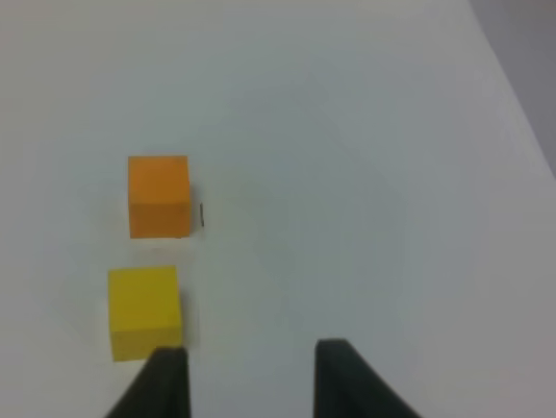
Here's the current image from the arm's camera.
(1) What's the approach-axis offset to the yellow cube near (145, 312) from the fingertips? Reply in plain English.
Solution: The remaining forward travel before the fingers are even with the yellow cube near (145, 312) is 20.2 centimetres.
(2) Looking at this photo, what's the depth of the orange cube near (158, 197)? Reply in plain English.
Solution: The camera sees the orange cube near (158, 197) at a depth of 39.4 centimetres.
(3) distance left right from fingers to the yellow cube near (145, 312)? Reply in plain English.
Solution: The left/right displacement of the yellow cube near (145, 312) relative to the tool tip is 4.6 centimetres to the left.
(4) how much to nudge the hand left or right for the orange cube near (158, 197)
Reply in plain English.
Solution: With respect to the gripper tips, the lateral displacement of the orange cube near (158, 197) is 4.3 centimetres to the left.
